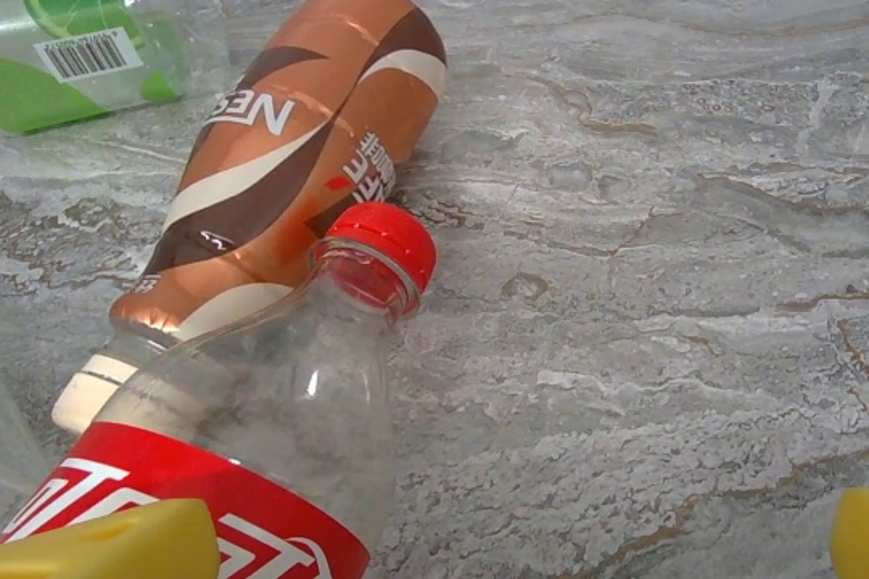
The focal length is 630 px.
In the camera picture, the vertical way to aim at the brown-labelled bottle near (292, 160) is up.
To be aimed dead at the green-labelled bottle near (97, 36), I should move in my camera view up.
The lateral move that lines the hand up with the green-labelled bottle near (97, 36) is 0.170m to the left.
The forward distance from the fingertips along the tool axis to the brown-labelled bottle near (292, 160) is 0.111m.
